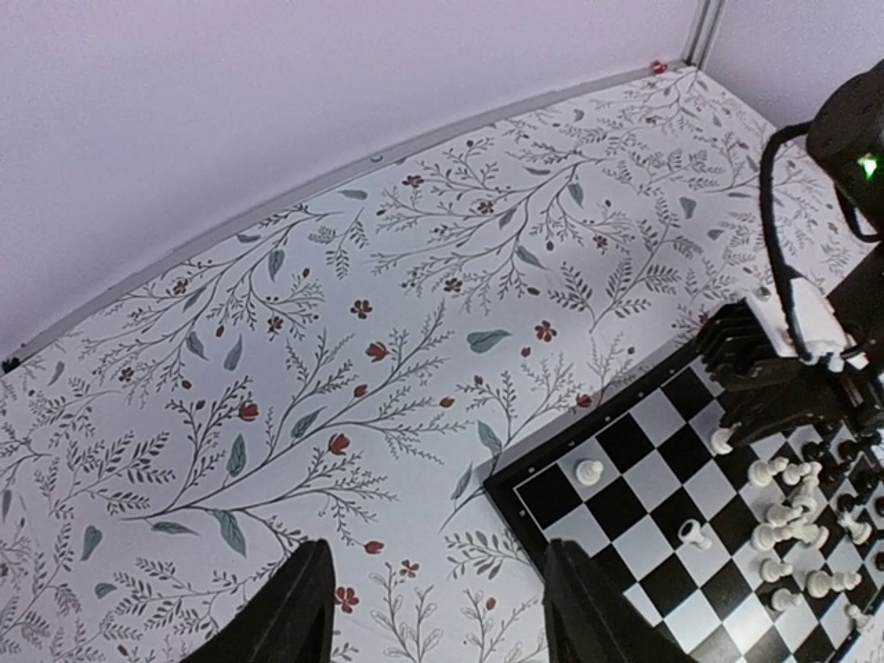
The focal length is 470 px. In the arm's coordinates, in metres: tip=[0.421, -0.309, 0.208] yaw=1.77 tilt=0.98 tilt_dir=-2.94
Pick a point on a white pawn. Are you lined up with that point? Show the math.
White pawn: at (763, 473)
Going straight down, the gripper lands at: (444, 572)
Gap right in the picture ≈ 0.221 m
Gap up in the picture ≈ 0.041 m
Picture right, in the arm's axes = (cos(yaw), sin(yaw)) = (cos(1.77), sin(1.77)) = (-0.198, 0.980)
Picture up, in the arm's axes = (-sin(yaw), cos(yaw)) = (-0.980, -0.198)
Move = gap right × picture right + gap up × picture up = 0.221 × (-0.198, 0.980) + 0.041 × (-0.980, -0.198) = (-0.084, 0.208) m
New position = tip + move = (0.421, -0.309) + (-0.084, 0.208) = (0.337, -0.101) m
Distance to move = √((-0.084)² + 0.208²) = 0.224 m
Lined up (within 0.02 m)? 0.224 ≥ 0.02, so no
